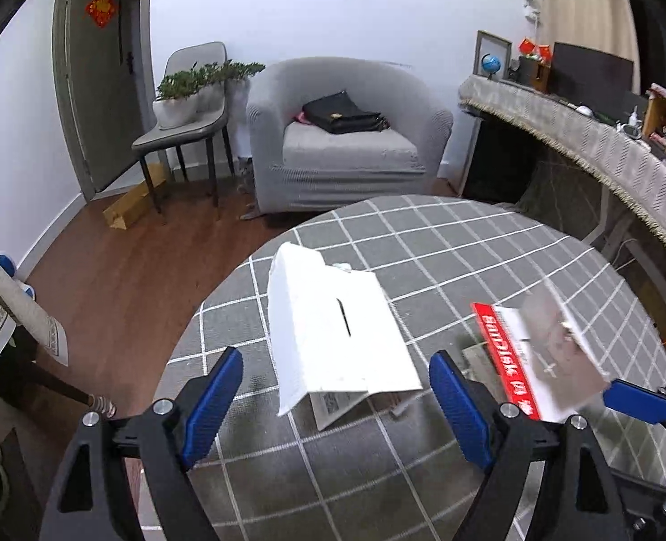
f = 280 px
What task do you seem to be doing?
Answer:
Handling cardboard packaging on a table
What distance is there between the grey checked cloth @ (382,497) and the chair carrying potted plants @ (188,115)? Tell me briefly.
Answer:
133.4 centimetres or so.
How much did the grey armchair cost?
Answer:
I can't tell its price from the photo.
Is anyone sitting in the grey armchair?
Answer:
No, nobody is.
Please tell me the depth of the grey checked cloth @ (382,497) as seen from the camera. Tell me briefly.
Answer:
Roughly 9.3 centimetres.
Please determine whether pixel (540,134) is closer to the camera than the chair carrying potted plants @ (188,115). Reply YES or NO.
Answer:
YES
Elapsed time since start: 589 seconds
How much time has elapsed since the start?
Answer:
589 seconds
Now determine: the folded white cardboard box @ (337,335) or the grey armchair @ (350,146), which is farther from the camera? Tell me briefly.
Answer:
The grey armchair is further.
